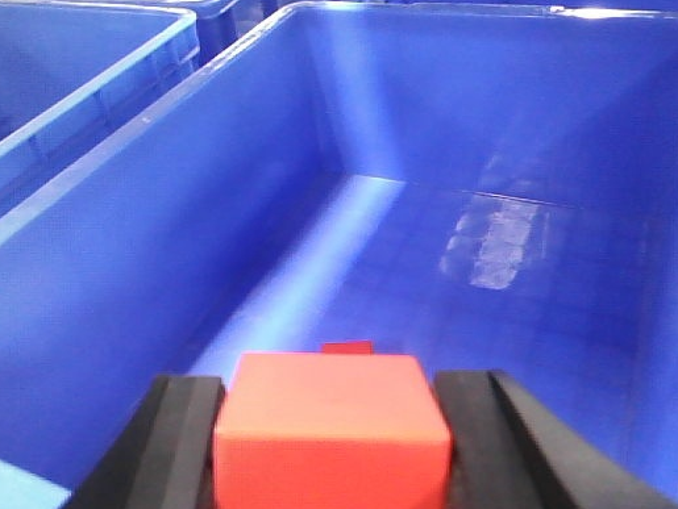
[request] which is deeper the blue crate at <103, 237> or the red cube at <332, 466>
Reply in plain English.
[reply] The blue crate.
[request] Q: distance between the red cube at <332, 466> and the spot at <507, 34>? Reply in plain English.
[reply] Around 502 mm, point to point.
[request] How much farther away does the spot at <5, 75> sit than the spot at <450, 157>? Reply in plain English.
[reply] 99 mm, approximately.
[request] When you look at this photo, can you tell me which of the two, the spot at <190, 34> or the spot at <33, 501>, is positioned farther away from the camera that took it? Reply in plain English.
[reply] The spot at <190, 34>, it's more distant.
